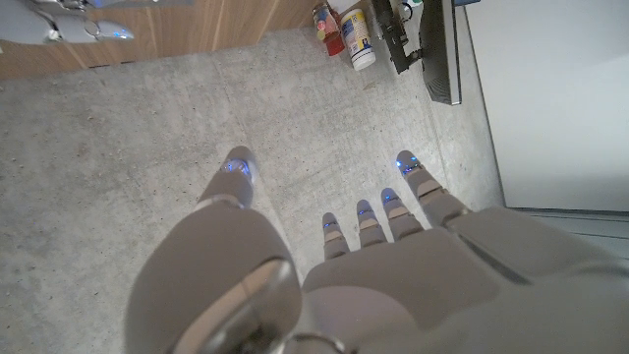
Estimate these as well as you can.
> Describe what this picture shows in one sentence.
A grey robotic hand with its fingers spread hangs over a bare, speckled grey surface, with a wooden surface, two small containers and a black device near the top and part of another robotic hand at the top left.
> For this image, determine the depth of pixel (233, 96). Answer in centimetres.
78.2 cm
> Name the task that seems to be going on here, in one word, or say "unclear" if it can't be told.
Unclear
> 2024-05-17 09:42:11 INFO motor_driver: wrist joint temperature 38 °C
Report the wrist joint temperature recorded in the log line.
38 °C
> please estimate depth for pixel (132, 224)
Answer in centimetres.
63.4 cm
> Which has the larger distance to the camera, pixel (310, 15) or the point at (197, 128)?
Pixel (310, 15)
